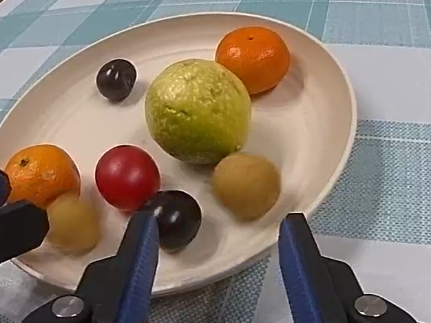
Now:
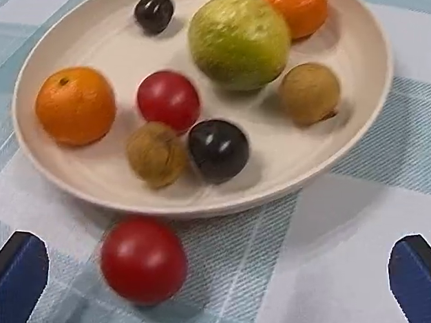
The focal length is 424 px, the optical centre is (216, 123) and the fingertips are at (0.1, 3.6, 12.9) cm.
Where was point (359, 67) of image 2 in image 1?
[324, 116]
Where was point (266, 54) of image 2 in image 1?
[221, 120]
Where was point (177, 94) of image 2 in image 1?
[134, 170]
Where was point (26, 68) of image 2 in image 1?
out of view
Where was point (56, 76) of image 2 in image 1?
[19, 155]
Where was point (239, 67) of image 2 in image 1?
[194, 136]
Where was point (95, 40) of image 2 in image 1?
[60, 113]
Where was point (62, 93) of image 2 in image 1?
[23, 174]
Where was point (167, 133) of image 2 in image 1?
[126, 210]
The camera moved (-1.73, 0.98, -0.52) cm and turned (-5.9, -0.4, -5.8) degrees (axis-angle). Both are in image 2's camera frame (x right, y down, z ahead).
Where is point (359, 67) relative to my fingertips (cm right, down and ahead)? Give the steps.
Match in image 1: (324, 116)
Lens distortion: too large to triangulate
Depth by eye ≈ 20.7 cm
Right of the camera ≈ 7.3 cm
Down from the camera ≈ -2.9 cm
Offset = (right, down, depth) − fingertips = (7.3, -2.9, 20.7) − (0.1, 3.6, 12.9) = (7.2, -6.5, 7.8) cm
If I closed now, would that point be between the fingertips? no
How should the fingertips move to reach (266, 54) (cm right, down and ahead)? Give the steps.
Match in image 1: (221, 120)
Lens distortion: small
Corrected for the turn = (221, 120) rotated by (5.9, 0.4, 5.8) degrees = (226, 77)
Shift in x = 226 − 266 = -40 px
Pixels from centre = 226 − 216 = 10 px
Depth = (focal length × move right − pixels from centre × move ahead) / shift = (424 × (-1.73) − 10 × (-0.52)) / (-40) = (-733.52 − (-5.2)) / (-40) = -728.32 / (-40) = 18.2 cm
Right of the camera = (x − centre x) × depth / focal length = (266 − 216) × 18.2 / 424 = 2.1 cm
Down from the camera = (y − centre y) × depth / focal length = (54 − 123) × 18.2 / 424 = -3.0 cm
Offset = (right, down, depth) − fingertips = (2.1, -3.0, 18.2) − (0.1, 3.6, 12.9) = (2.0, -6.6, 5.3) cm
If I closed now, would that point be between the fingertips? no
